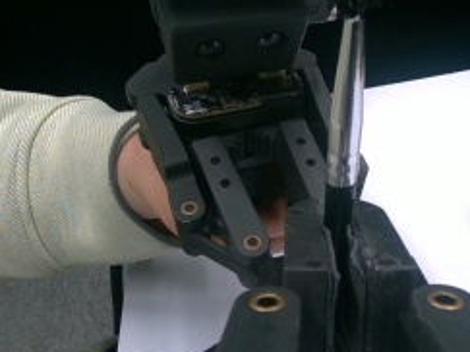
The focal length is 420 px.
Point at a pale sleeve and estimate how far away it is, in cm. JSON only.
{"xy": [6, 211], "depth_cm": 23.5}
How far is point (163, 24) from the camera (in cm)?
13.9
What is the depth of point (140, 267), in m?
0.29
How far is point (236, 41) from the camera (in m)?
0.15
